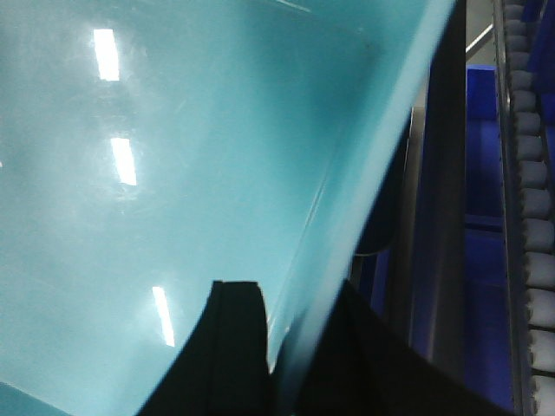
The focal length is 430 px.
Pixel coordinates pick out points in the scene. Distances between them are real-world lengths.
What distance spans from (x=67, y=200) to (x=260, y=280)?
0.314 ft

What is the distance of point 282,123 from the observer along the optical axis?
7.32 inches

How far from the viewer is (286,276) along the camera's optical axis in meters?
0.180

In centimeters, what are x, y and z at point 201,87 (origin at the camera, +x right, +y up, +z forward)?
(-3.3, 4.7, 18.8)

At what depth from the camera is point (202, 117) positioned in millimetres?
189

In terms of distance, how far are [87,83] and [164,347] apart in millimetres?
124

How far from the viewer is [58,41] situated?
0.190 metres

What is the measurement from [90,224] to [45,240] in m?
0.023

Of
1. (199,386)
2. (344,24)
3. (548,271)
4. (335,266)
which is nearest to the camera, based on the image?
(199,386)

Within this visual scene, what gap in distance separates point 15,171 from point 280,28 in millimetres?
138

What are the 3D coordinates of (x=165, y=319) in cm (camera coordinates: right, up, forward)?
(-5.1, -5.7, 19.6)

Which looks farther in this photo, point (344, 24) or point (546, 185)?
point (546, 185)

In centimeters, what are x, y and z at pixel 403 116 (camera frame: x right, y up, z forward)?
(3.1, 1.9, 10.4)

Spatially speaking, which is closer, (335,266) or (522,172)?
(335,266)

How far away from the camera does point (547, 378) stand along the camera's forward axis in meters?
0.327

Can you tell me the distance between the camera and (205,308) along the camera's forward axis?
0.095m

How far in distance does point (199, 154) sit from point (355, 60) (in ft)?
0.259

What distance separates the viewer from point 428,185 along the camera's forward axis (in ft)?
1.176

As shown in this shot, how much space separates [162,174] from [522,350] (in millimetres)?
326

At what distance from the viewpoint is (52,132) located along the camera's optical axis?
0.195 meters

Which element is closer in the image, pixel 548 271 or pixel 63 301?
pixel 63 301

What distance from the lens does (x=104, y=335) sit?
20.1cm

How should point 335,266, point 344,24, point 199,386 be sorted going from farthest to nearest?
point 344,24, point 335,266, point 199,386
